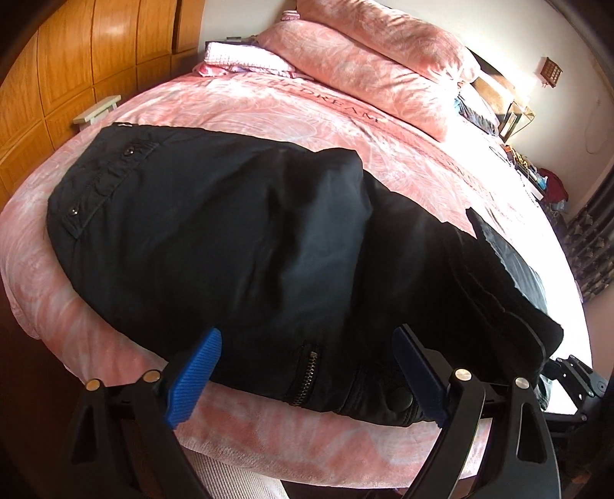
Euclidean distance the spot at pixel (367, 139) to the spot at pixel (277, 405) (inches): 16.8
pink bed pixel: (268, 111)
